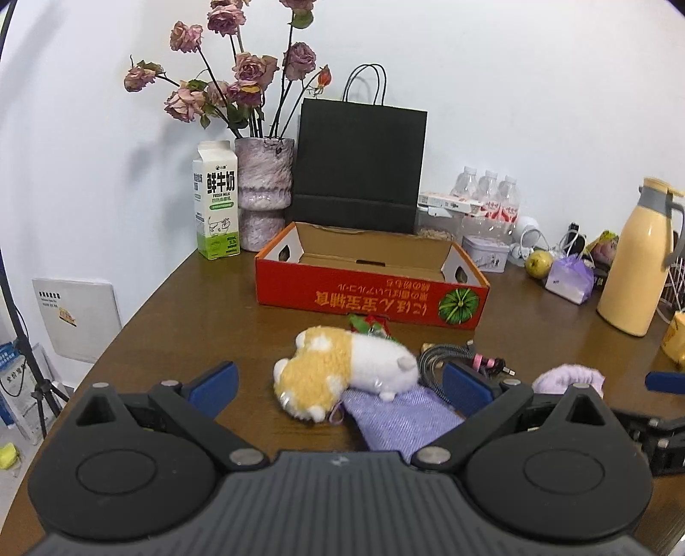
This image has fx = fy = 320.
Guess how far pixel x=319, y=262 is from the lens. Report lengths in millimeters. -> 636 millimeters
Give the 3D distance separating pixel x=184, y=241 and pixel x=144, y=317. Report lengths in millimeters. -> 421 millimeters
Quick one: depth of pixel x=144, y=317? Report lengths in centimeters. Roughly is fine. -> 39 centimeters
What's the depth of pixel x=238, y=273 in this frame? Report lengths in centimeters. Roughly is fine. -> 56 centimeters
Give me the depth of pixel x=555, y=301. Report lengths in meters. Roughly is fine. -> 0.57 meters
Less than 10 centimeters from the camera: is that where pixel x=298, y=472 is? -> yes
